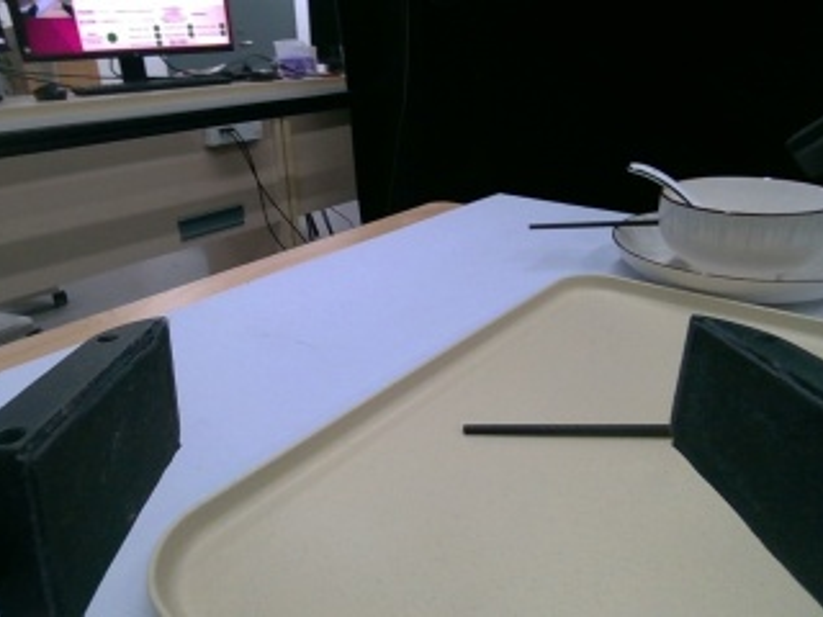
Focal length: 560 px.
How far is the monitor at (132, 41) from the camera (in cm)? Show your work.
Actual size ≈ 56.5 cm
Opposite edges: (19, 41), (232, 41)
Size in the image = 232 − 19 = 213 px
Distance from the camera = focal length × actual size ÷ size in the image = 560 × 56.5 ÷ 213 = 148.5 cm
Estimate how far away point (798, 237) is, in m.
0.358
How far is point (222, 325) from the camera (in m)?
0.416
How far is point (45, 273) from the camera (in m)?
1.317
